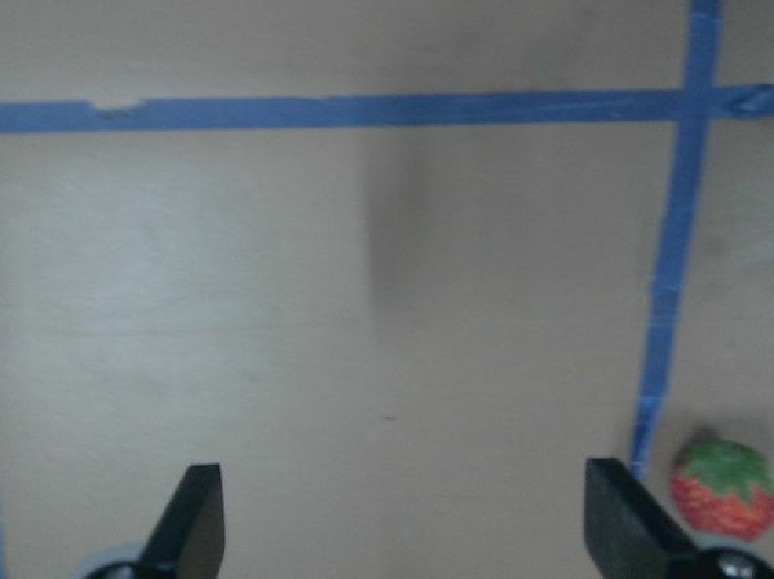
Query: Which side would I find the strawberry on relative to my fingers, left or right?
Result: Right
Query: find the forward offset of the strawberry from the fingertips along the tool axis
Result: 5.2 centimetres
